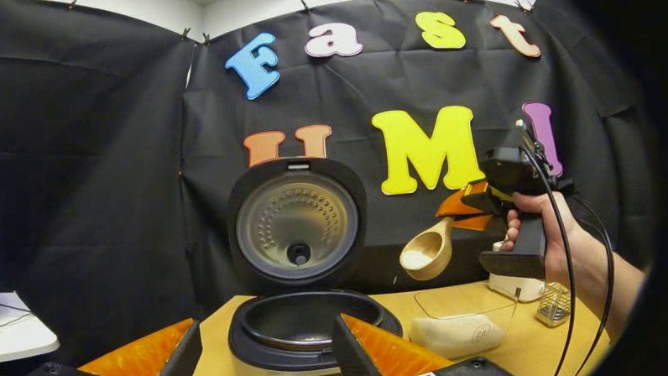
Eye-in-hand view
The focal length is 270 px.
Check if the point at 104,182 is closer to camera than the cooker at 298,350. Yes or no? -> No.
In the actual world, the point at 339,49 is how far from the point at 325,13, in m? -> 0.255 m.
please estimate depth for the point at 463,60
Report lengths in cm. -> 74.3 cm.
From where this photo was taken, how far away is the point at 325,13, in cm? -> 90.1 cm.
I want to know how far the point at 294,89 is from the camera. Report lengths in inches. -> 35.9 in.
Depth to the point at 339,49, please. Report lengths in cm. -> 87.0 cm.
